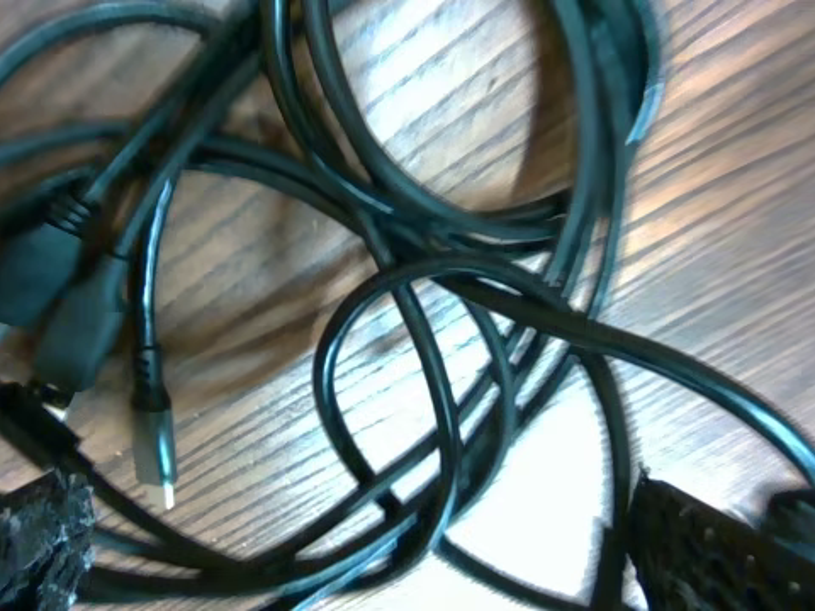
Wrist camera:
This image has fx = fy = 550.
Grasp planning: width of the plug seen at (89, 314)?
approximately 1.5 centimeters
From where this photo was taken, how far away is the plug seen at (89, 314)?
approximately 12.8 centimeters
